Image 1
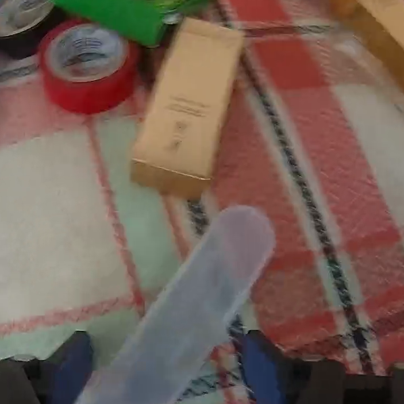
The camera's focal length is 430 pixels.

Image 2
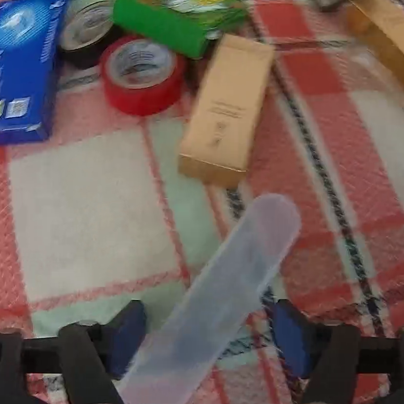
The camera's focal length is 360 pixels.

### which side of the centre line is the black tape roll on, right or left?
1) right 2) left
2

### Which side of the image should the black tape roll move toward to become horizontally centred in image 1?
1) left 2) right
2

